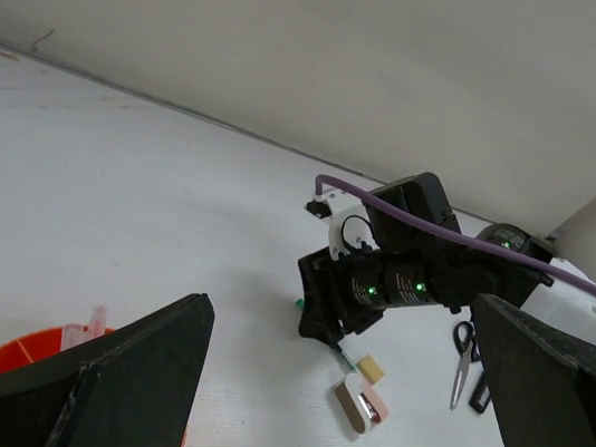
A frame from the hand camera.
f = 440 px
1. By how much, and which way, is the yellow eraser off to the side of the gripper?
Centering the tool tip on the yellow eraser calls for a sideways translation of 0.7 inches to the right.
